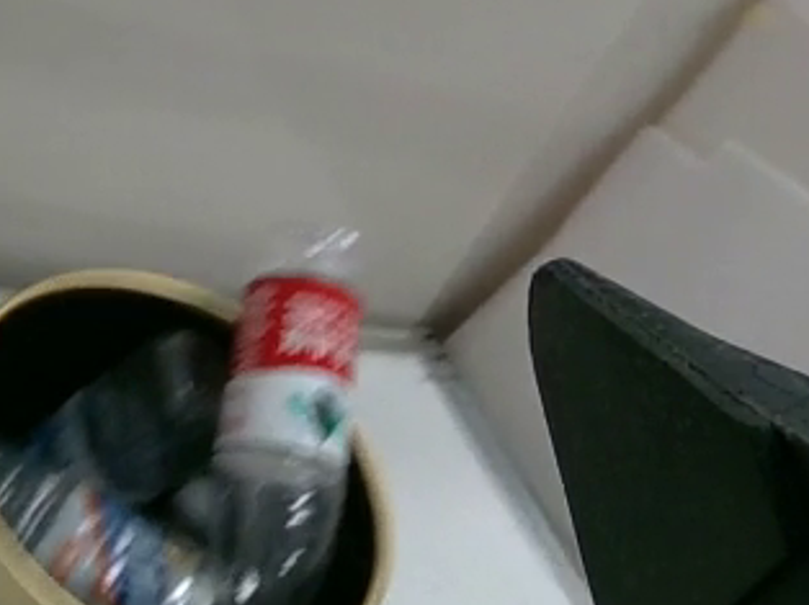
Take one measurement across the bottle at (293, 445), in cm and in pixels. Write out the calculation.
Actual size ≈ 6.2 cm
Endpoints: (218, 439), (349, 450)
Apparent size = sqrt((349 - 218)^2 + (450 - 439)^2) = 131 px
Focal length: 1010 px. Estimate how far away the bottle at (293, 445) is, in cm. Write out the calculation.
Depth = focal length * actual size / apparent size = 1010 * 6.2 / 131 = 47.8 cm
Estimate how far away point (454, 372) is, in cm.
116.9
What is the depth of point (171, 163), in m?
0.86
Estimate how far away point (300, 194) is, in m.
0.94
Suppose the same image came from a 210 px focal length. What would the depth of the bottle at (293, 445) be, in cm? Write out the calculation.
Depth = focal length * actual size / apparent size = 210 * 6.2 / 131 = 9.9 cm
